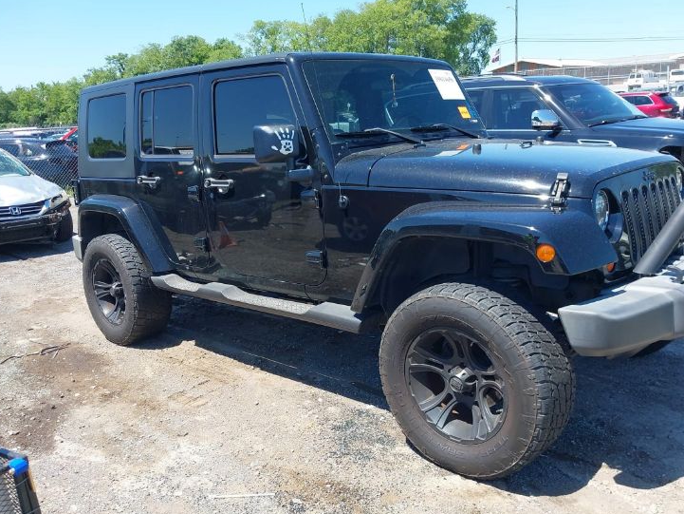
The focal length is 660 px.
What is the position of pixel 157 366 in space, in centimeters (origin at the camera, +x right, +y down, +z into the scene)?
(-137, 81, 489)

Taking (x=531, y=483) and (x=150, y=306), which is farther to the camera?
(x=150, y=306)

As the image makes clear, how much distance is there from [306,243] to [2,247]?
7.89 metres

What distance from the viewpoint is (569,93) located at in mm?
7541

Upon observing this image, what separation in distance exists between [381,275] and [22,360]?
3303 millimetres

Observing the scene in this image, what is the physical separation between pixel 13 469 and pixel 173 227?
8.67ft

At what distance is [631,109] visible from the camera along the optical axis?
7.95 m

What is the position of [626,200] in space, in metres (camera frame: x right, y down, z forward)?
(1.39, -0.27, 3.17)

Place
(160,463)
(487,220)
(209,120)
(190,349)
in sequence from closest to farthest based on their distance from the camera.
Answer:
(487,220) → (160,463) → (209,120) → (190,349)

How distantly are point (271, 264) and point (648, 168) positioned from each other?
2.22m

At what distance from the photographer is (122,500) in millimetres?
3212

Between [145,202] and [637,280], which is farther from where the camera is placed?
[145,202]

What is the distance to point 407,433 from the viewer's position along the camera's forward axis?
3.37m

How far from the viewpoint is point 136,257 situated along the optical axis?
5.06m

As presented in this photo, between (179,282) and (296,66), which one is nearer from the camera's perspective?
(296,66)

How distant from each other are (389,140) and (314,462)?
190 cm

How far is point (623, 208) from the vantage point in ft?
10.3

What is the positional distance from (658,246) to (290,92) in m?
2.16

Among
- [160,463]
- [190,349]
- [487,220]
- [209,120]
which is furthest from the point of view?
[190,349]

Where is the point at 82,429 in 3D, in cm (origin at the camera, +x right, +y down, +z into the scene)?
(-156, 104, 397)

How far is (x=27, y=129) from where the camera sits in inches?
1157

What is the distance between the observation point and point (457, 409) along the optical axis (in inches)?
131

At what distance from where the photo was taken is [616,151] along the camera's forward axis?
138 inches
